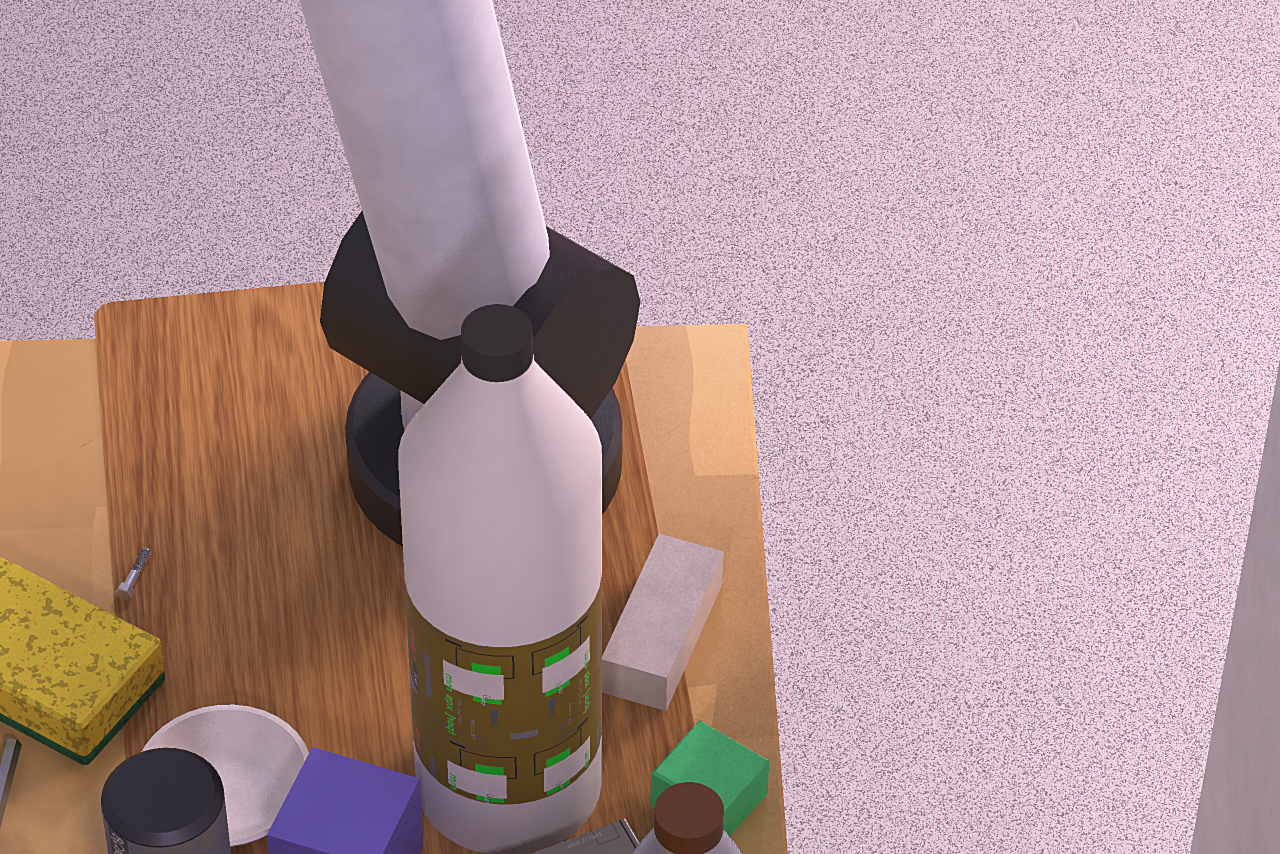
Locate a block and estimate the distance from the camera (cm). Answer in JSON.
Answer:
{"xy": [716, 771], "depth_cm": 190.9}

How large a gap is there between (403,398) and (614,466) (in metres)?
0.111

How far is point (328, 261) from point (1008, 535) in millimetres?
578

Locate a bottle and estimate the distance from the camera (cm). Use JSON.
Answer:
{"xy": [503, 596], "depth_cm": 177.0}

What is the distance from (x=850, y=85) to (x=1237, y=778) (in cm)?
107.3

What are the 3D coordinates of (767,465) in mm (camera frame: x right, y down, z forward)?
(94, 28, 3027)

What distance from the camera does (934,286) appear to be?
3.151m

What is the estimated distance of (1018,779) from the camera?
2.835 m

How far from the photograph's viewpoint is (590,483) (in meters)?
1.754

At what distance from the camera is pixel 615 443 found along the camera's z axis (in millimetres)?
2039

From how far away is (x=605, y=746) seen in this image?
6.412ft

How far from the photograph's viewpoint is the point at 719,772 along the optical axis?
1909mm

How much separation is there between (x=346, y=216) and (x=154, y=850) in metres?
1.482

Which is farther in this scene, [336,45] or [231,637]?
[231,637]

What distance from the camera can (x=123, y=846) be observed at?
1.762 meters

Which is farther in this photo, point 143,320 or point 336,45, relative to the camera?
point 143,320

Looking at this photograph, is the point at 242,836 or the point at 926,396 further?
the point at 926,396

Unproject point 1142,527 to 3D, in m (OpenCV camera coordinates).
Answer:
(0.367, 0.073, 2.989)

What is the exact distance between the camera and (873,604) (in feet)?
9.642
